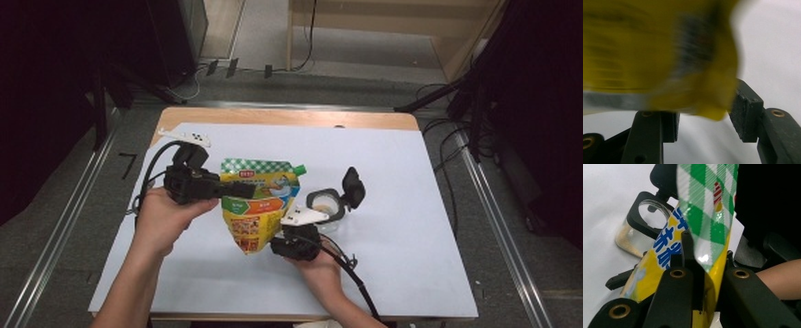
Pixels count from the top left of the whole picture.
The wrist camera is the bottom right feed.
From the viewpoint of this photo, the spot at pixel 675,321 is 5.2 cm away.
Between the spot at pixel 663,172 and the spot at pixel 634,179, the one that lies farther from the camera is the spot at pixel 634,179.
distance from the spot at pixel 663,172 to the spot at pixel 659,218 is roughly 12.9 cm
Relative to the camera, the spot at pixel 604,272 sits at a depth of 28.0 cm.
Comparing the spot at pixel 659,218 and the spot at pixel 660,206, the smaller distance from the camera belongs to the spot at pixel 660,206.
